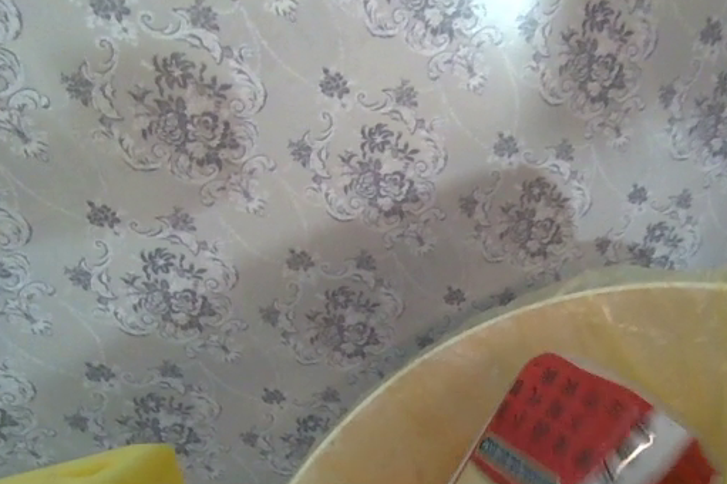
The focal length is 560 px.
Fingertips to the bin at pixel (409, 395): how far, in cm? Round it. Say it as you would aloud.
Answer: Fifteen centimetres
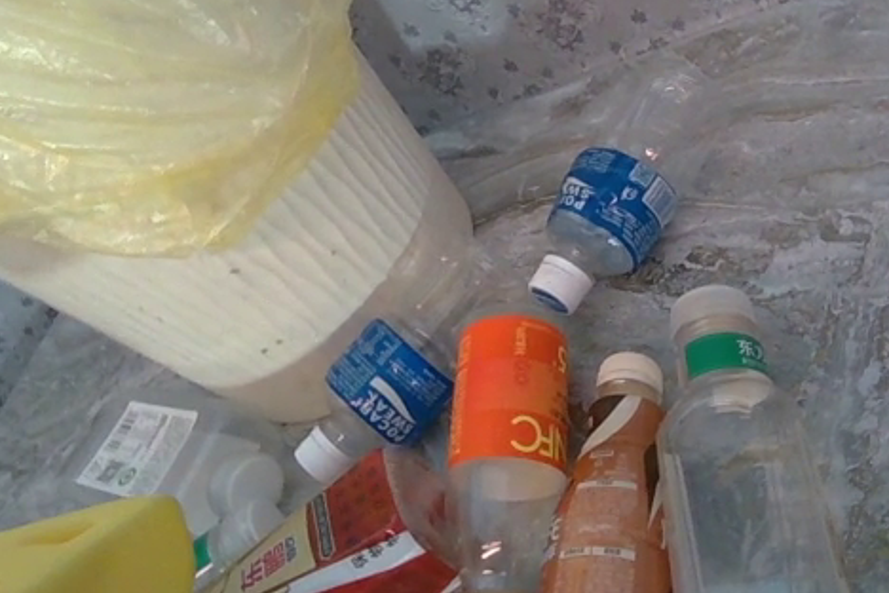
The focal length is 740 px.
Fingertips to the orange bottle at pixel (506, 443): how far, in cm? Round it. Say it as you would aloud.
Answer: Twenty-five centimetres
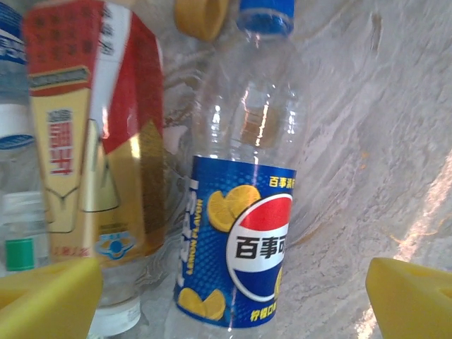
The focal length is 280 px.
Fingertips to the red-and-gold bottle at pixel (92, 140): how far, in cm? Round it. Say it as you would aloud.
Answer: Ten centimetres
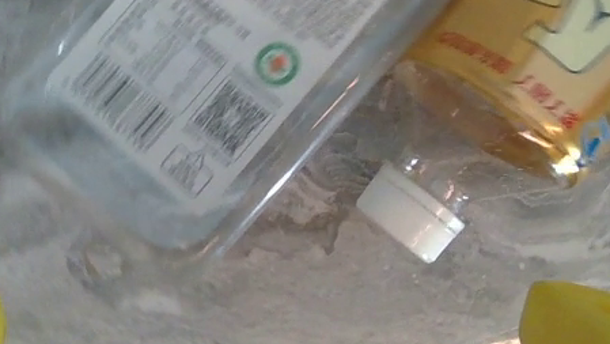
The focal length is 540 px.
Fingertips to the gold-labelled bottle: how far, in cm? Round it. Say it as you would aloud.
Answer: Eleven centimetres
